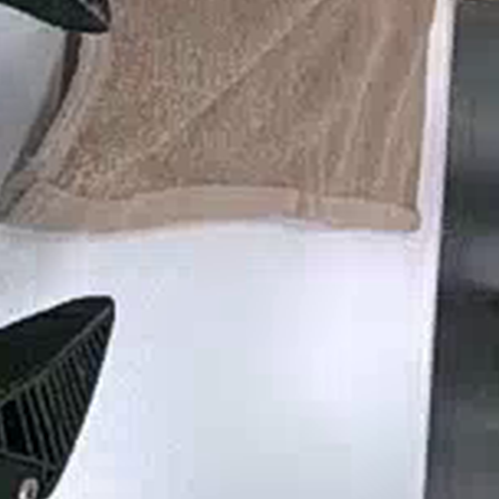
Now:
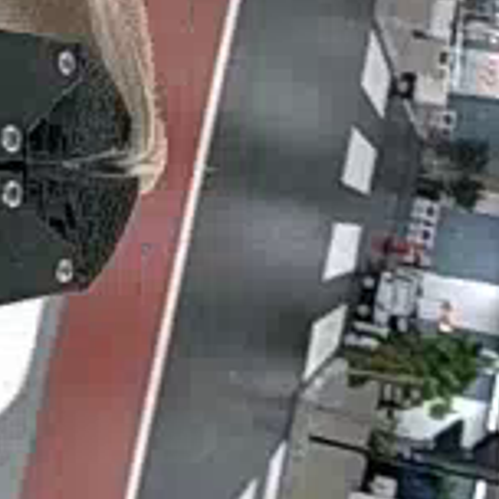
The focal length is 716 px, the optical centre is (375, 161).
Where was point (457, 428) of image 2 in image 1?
out of view
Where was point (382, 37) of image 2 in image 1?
out of view
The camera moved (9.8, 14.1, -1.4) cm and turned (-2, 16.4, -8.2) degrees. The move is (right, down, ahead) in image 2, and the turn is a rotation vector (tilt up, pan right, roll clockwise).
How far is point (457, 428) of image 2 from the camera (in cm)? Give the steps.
In image 1: out of view, so can't triangulate
Depth ≈ 635.1 cm
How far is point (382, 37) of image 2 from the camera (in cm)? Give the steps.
In image 1: out of view, so can't triangulate
Depth ≈ 731.8 cm
